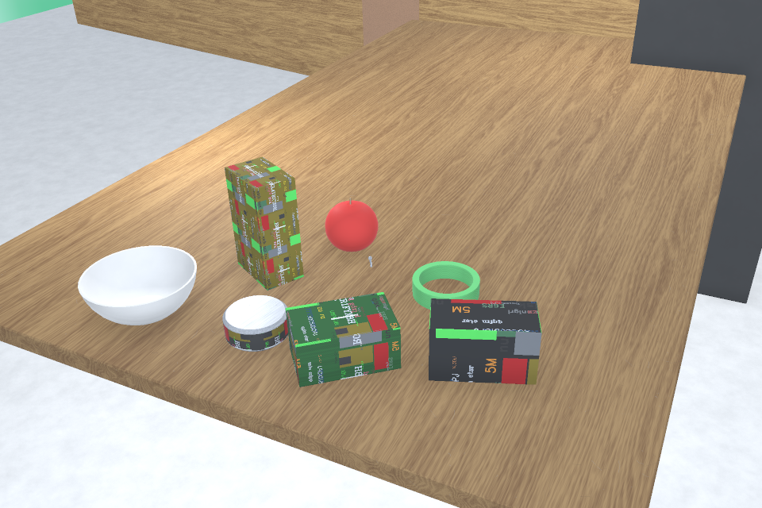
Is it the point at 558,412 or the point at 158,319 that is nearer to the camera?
the point at 558,412

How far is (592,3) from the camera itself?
9.809ft

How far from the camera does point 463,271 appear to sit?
3.492 feet

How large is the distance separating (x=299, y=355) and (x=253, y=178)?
0.920ft

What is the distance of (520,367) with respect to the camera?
867 millimetres

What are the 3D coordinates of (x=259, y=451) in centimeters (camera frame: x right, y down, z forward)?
(-27.7, 45.1, 169.4)

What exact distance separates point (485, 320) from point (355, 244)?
319mm

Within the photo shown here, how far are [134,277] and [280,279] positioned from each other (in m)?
0.210

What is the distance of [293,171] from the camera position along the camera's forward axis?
1426 millimetres

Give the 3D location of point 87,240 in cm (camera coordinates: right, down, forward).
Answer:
(-47.8, -2.1, 120.7)

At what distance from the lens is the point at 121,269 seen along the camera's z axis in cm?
105.9

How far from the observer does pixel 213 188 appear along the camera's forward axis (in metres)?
1.367

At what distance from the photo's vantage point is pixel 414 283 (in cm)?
103.0

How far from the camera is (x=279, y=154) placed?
149.8 cm

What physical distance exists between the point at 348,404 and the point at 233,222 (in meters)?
0.368

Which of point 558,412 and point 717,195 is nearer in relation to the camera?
point 558,412

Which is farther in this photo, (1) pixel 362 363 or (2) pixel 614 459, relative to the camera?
(1) pixel 362 363
